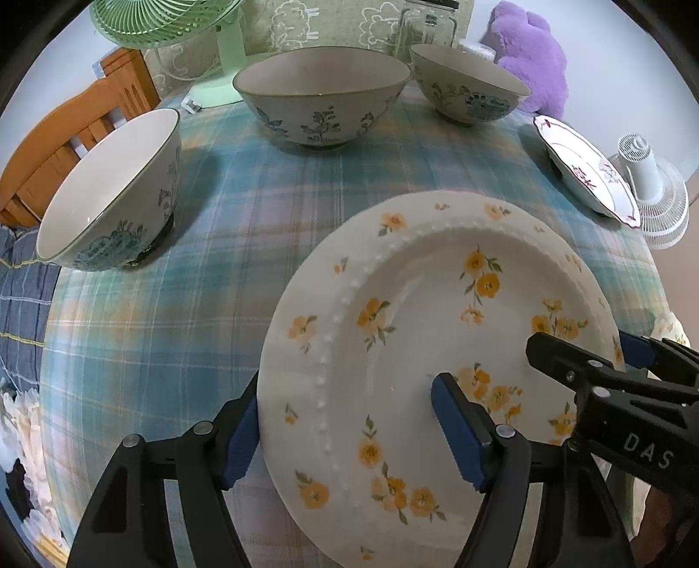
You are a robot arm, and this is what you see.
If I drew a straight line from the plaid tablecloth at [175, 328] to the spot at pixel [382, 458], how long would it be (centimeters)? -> 13.2 cm
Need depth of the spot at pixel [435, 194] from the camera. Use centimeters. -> 13.2 cm
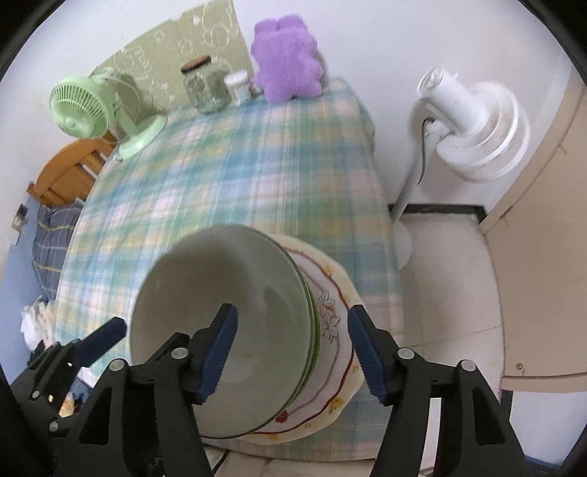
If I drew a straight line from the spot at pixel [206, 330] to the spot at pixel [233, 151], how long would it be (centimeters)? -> 35.0 cm
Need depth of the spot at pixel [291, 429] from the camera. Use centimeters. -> 14.5 cm
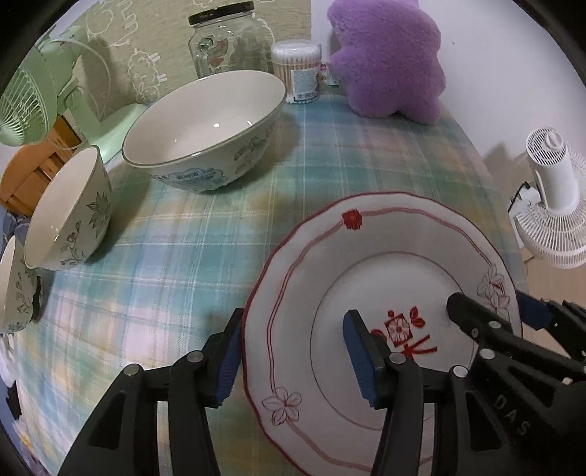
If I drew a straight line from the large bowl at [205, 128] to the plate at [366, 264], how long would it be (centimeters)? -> 17.5 cm
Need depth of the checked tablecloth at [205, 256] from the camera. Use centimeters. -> 15.3 cm
